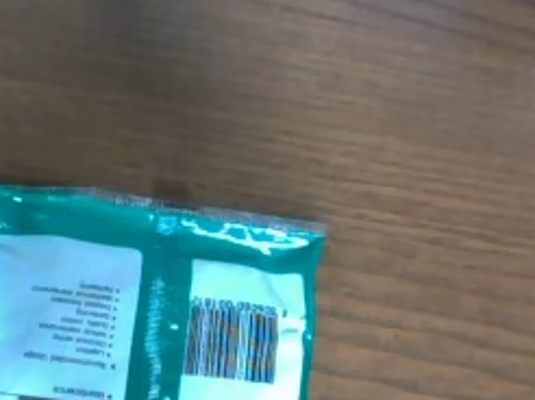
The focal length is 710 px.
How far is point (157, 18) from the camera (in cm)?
31.7
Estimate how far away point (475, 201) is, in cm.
33.0
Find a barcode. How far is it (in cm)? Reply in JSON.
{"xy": [231, 327], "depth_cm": 27.7}
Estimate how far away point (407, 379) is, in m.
0.31
